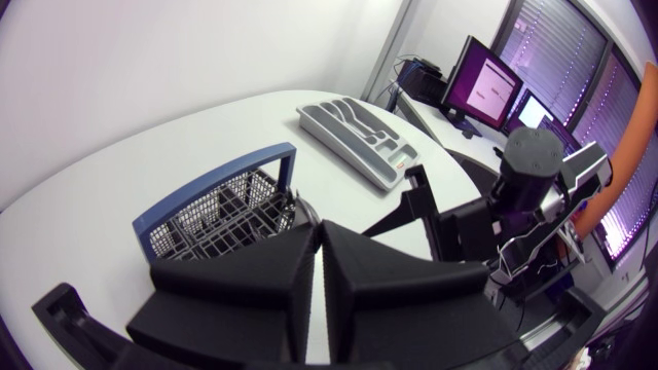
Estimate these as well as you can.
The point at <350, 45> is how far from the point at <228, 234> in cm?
Approx. 109.0 cm.
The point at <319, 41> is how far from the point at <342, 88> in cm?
Approx. 45.1 cm.
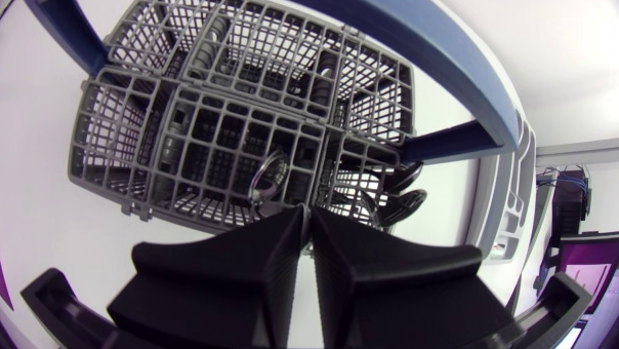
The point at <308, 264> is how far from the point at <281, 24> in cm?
Approx. 24.0 cm.
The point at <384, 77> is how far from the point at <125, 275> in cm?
Approx. 33.1 cm.
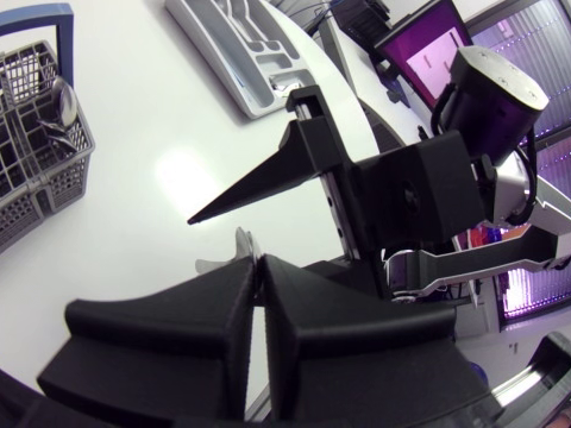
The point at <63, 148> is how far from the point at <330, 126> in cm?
Approx. 19.6 cm.
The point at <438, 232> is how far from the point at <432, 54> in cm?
Approx. 133.6 cm.
